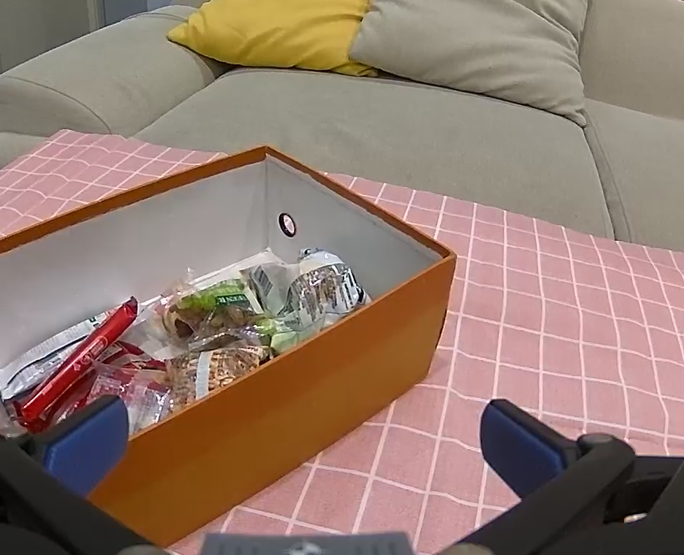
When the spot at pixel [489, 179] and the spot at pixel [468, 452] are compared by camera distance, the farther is the spot at pixel [489, 179].
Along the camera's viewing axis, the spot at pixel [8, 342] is 37 cm out.
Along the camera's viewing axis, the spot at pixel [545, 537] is 6 cm out.
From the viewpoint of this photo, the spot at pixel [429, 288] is 34 cm away.
